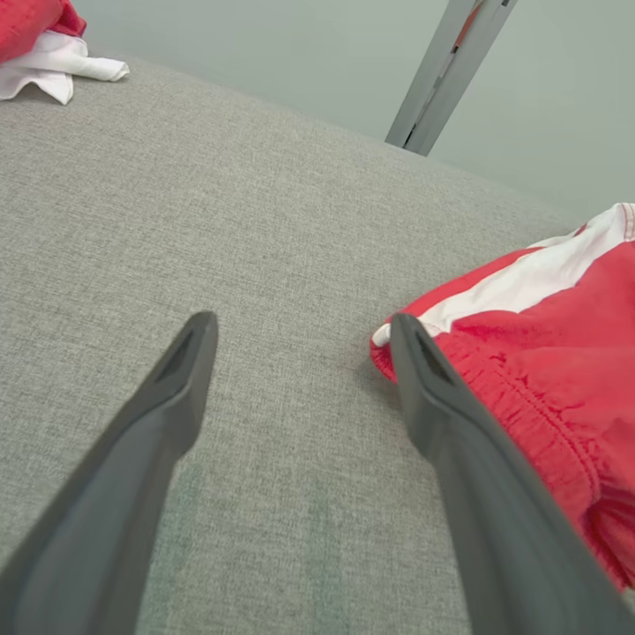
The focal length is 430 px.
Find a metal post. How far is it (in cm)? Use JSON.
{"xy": [450, 71], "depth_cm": 59.9}
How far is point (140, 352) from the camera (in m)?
0.17
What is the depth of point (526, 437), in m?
0.15
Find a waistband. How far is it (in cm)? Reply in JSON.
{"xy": [520, 414], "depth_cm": 15.1}
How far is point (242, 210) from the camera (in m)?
0.24
